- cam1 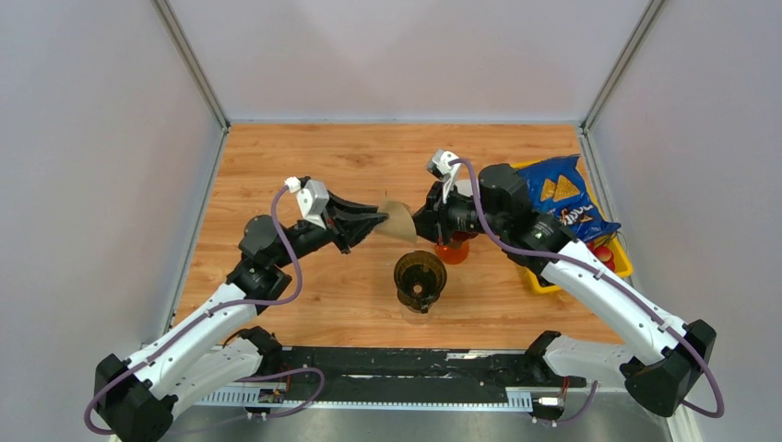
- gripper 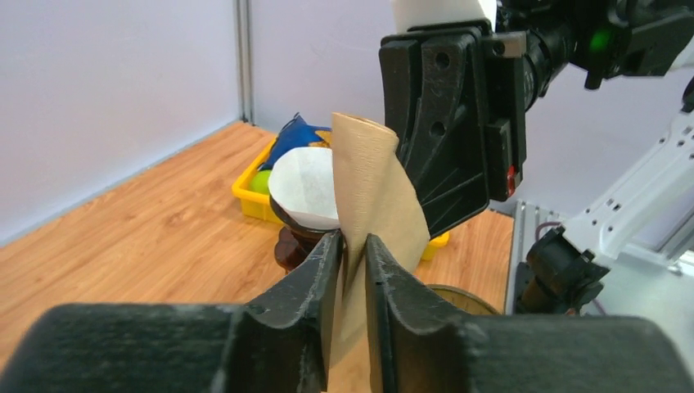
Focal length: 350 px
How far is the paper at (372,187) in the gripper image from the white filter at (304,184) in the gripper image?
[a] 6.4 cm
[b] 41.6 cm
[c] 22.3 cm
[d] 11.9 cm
[c]
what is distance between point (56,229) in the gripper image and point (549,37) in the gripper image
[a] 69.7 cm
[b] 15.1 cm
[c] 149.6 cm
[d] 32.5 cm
[a]
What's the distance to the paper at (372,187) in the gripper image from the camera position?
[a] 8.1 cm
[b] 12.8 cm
[b]
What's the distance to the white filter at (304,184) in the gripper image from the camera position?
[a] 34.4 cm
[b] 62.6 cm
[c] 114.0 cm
[a]
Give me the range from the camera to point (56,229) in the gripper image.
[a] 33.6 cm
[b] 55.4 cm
[b]
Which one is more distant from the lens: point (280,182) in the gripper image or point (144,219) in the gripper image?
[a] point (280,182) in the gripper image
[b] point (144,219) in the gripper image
[b]
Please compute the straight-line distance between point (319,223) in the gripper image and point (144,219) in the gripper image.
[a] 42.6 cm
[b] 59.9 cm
[a]
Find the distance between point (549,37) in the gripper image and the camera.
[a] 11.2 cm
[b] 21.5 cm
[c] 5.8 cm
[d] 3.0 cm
[b]
